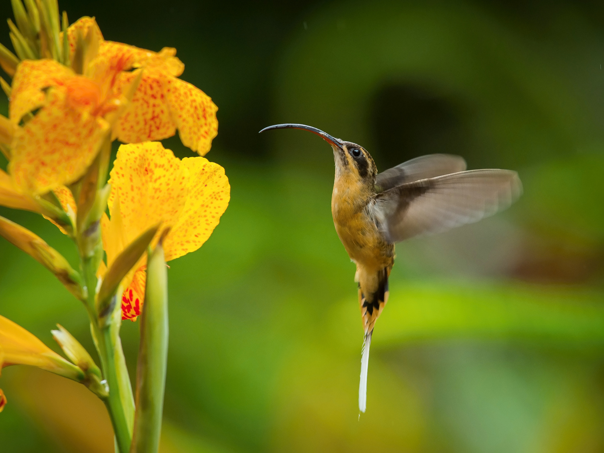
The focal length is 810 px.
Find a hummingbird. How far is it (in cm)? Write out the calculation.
Position in the image: (402, 215)
Endpoints: (358, 408), (455, 157)
Apparent size = sqrt((455 - 358)^2 + (408 - 157)^2) = 269 px
Actual size: about 13.0 cm
Depth = focal length * actual size / apparent size = 810 * 13.0 / 269 = 39.1 cm
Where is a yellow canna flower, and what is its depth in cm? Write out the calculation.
Position in the image: (157, 203)
Endpoints: (122, 315), (187, 158)
Apparent size = sqrt((187 - 122)^2 + (315 - 158)^2) = 170 px
Actual size: about 6.4 cm
Depth = focal length * actual size / apparent size = 810 * 6.4 / 170 = 30.5 cm
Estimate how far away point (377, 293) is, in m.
0.419
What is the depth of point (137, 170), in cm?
30.3
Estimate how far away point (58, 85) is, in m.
0.250
